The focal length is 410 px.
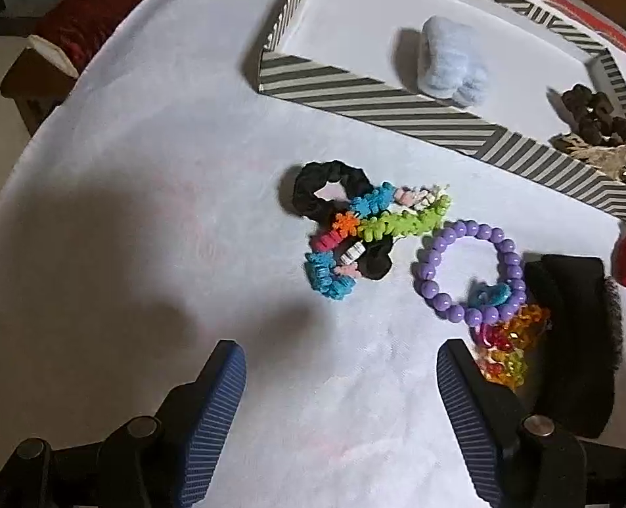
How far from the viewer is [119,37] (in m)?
0.26

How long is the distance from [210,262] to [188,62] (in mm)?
146

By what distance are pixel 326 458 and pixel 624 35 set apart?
76.4 centimetres

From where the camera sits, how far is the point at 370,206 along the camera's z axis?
0.20 meters

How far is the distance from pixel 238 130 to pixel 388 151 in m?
0.09

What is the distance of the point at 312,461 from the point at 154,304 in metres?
0.10

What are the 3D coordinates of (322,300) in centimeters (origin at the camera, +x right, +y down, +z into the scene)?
(0.4, 2.2, 19.4)

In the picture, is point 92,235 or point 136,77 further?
point 136,77

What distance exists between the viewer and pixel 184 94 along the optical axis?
23.0cm

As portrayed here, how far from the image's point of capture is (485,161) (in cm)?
24.7

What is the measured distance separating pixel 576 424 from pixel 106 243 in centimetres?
26.3

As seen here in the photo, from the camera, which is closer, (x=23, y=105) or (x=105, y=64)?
(x=105, y=64)

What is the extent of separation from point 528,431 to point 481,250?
16.6cm

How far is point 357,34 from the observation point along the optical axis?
280mm

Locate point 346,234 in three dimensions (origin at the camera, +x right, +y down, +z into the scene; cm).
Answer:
(1.6, -0.9, 19.5)

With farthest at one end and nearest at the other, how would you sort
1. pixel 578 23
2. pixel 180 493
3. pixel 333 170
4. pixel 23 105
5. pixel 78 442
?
pixel 23 105
pixel 578 23
pixel 333 170
pixel 78 442
pixel 180 493

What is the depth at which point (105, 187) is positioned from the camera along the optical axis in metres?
0.20

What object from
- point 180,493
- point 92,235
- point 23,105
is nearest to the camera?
point 180,493

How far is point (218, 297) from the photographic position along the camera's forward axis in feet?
0.61

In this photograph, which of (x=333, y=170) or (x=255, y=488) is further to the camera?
(x=333, y=170)

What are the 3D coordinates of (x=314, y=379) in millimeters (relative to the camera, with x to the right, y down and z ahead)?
(0, 57, 179)

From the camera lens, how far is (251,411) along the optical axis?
0.553ft

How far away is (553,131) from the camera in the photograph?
0.925ft
